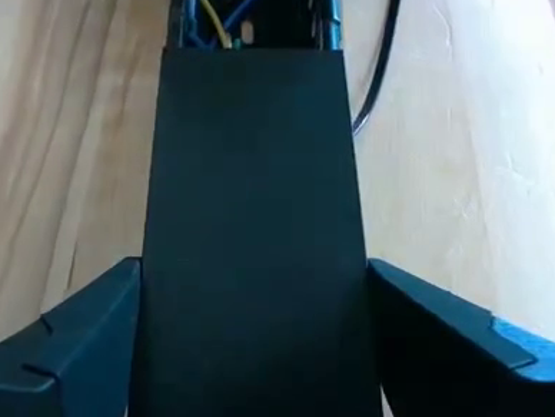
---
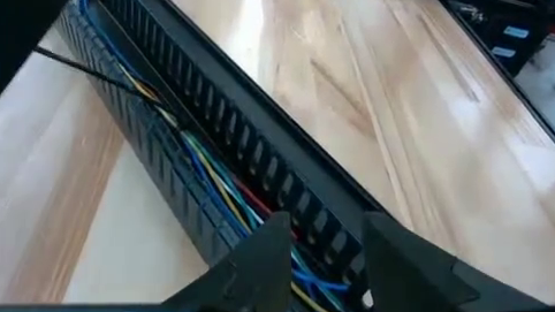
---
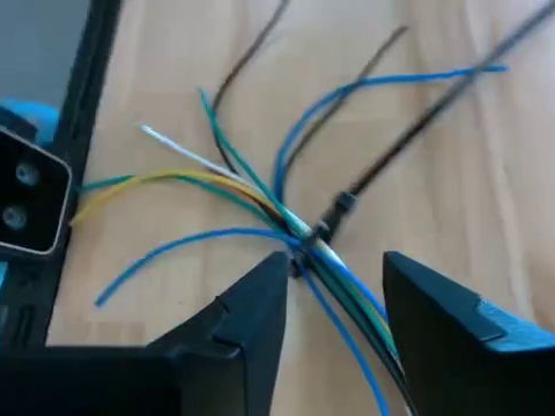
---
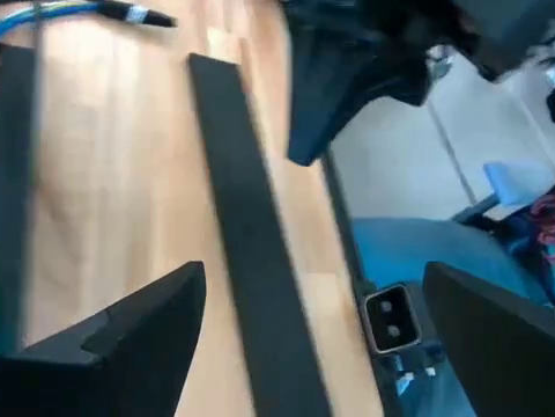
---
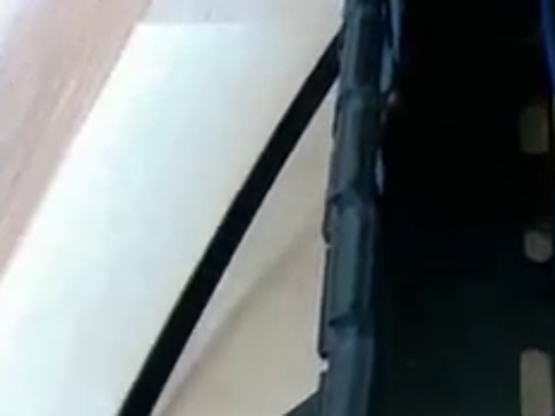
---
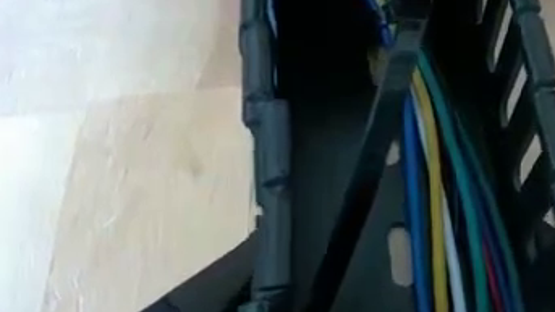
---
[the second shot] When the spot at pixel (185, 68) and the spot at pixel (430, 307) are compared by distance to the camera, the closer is the spot at pixel (430, 307).
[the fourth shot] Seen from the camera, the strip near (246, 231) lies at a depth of 0.292m.
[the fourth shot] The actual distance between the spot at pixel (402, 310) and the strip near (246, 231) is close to 0.130m.
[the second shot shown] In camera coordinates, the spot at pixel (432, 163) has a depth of 0.293m.
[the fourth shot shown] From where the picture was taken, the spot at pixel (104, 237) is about 0.237m away.
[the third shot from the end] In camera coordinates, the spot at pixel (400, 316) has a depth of 0.267m.
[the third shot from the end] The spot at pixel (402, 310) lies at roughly 0.267m from the camera.
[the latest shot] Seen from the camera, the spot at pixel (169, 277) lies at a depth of 0.123m.
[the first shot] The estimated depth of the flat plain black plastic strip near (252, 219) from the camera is 0.096m.
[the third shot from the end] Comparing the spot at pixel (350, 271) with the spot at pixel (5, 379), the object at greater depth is the spot at pixel (350, 271).
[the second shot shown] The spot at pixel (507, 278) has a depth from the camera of 0.230m.
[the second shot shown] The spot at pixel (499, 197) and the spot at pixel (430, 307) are 0.262m apart.
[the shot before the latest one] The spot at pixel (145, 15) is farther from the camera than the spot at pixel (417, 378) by 0.103m.
